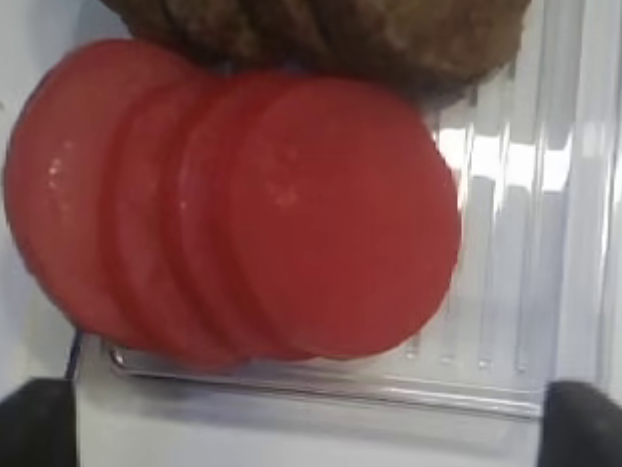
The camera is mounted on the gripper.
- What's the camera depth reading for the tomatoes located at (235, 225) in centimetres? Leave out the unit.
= 25.0
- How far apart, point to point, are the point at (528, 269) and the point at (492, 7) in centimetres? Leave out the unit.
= 8.0
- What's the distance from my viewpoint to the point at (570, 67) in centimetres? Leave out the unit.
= 31.0
